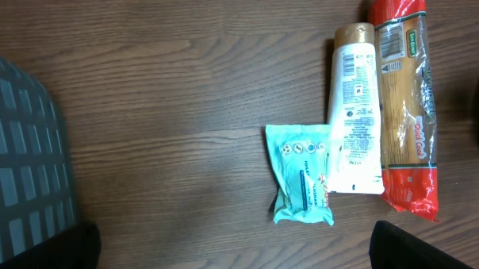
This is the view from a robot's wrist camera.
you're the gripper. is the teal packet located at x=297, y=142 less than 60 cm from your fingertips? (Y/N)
Y
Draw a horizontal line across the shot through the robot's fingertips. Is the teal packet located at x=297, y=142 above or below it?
above
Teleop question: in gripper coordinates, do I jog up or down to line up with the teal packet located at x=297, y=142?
down
